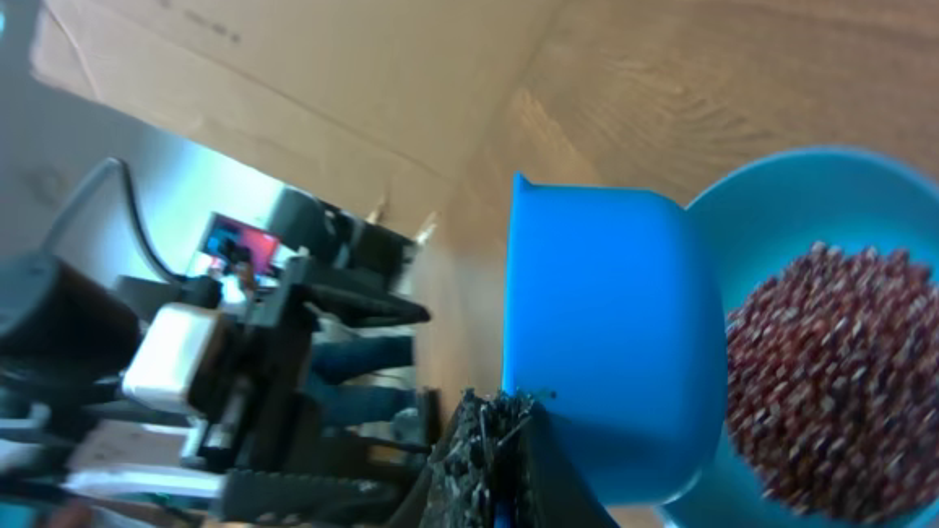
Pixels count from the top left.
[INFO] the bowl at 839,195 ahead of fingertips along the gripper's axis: 149 mm
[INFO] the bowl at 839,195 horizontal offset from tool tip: right by 144 mm
